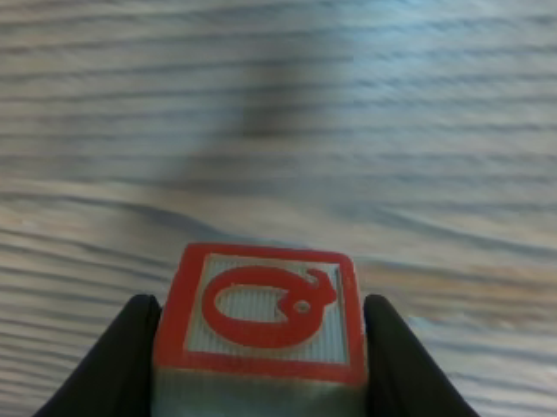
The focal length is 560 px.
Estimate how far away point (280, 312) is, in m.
0.081
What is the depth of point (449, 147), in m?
0.158
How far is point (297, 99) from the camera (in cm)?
16.0
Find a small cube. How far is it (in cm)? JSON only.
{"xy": [261, 336], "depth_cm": 7.7}
